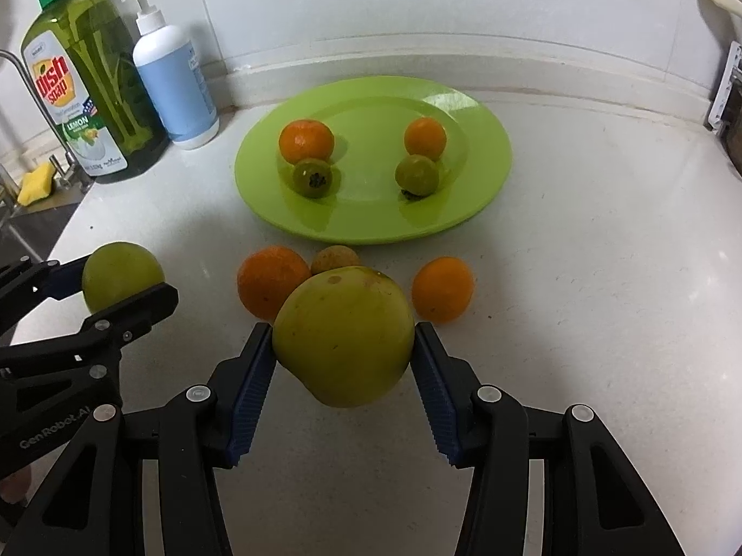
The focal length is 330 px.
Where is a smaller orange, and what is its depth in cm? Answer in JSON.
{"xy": [442, 288], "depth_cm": 15.7}
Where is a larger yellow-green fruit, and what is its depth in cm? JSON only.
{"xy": [343, 332], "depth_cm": 9.6}
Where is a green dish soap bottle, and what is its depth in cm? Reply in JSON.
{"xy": [88, 83], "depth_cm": 22.1}
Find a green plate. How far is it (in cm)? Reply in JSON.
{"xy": [478, 187], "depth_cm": 20.7}
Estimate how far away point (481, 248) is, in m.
0.198
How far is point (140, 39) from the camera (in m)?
0.233
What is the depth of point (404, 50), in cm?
31.0
